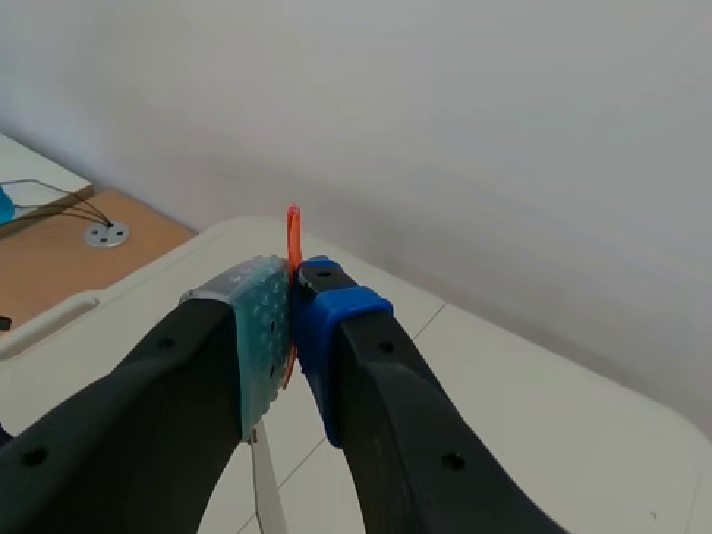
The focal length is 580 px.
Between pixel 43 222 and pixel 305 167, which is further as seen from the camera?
pixel 43 222

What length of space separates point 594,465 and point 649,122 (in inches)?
12.00

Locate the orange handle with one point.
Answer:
(292, 226)

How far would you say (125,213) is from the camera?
3.394ft

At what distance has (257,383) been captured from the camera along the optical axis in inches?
4.50

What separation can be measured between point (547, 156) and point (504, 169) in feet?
0.163

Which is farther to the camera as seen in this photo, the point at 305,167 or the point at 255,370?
the point at 305,167

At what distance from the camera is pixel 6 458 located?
63 mm

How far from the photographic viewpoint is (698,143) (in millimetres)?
505

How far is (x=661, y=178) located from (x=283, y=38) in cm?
45.3

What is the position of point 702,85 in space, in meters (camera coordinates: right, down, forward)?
(0.292, -0.153, 0.481)

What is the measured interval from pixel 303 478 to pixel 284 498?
0.020 meters

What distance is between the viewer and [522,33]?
0.540m

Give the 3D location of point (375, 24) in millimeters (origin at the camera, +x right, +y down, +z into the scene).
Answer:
(21, -263, 621)

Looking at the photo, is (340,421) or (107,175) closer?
(340,421)

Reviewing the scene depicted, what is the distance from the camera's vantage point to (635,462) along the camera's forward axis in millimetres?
452

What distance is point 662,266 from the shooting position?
57.7 centimetres

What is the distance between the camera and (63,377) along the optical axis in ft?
1.545
